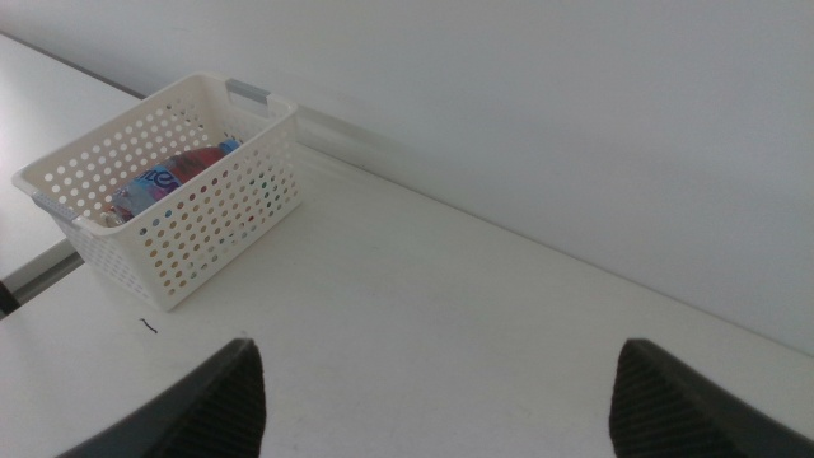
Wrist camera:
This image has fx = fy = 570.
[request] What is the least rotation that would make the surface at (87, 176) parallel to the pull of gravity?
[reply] About 1 deg
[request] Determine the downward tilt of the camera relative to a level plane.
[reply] About 44 deg
